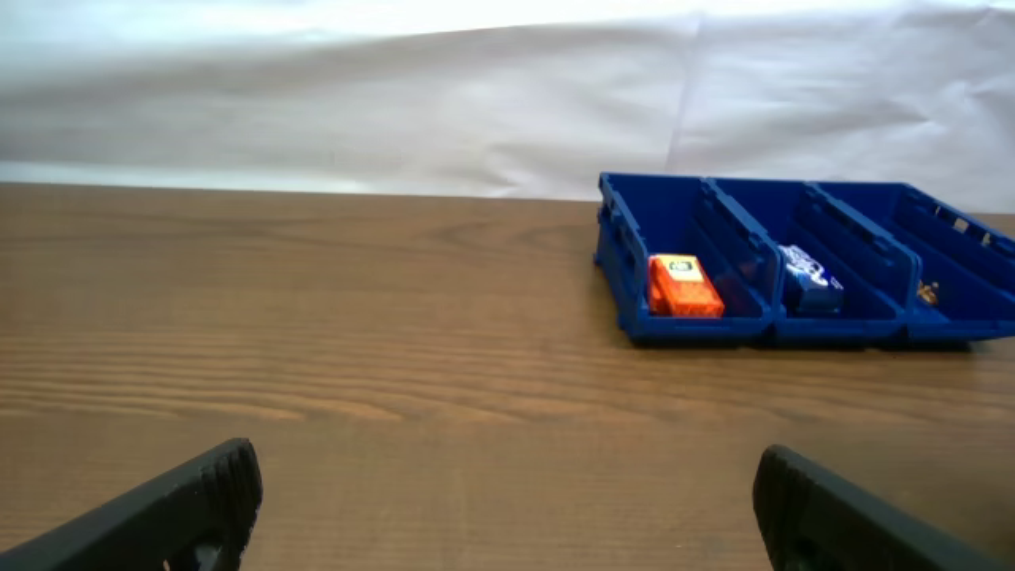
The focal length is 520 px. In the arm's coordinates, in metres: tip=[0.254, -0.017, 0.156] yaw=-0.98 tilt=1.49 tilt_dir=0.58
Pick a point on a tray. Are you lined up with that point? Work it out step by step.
Tray: pixel (697, 330)
Spot straight below the gripper: below the image
Offset right in the image: about 0.136 m
Offset up in the image: about 0.241 m
Image right, in the arm's axes = (cos(yaw), sin(yaw)) = (cos(-0.98), sin(-0.98)) = (0.557, -0.830)
Image up, in the arm's axes = (-sin(yaw), cos(yaw)) = (0.830, 0.557)
Move = offset right * image right + offset up * image up = 0.136 * (0.557, -0.830) + 0.241 * (0.830, 0.557) = (0.276, 0.021) m
Target = tip + move = (0.254, -0.017) + (0.276, 0.021) = (0.530, 0.004) m
Length of the move = sqrt(0.276^2 + 0.021^2) = 0.277 m
Lined up (within 0.02 m)? 0.277 >= 0.02, so no
